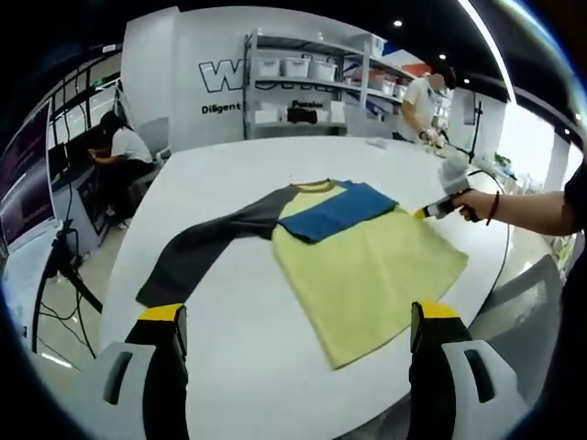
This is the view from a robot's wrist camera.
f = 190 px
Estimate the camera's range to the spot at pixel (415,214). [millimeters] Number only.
434
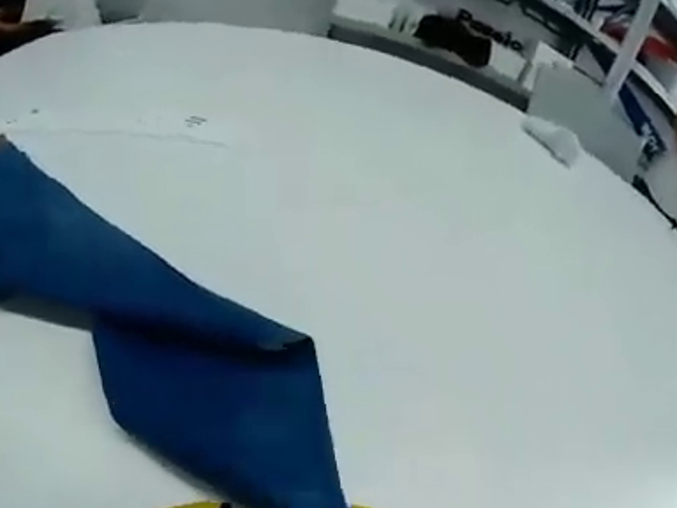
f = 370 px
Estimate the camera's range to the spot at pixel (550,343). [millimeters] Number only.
223
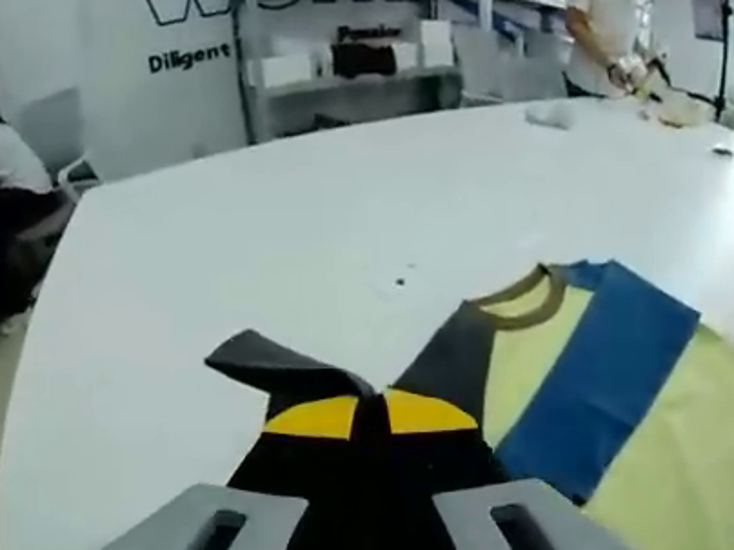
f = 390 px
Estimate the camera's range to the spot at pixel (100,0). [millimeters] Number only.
1405
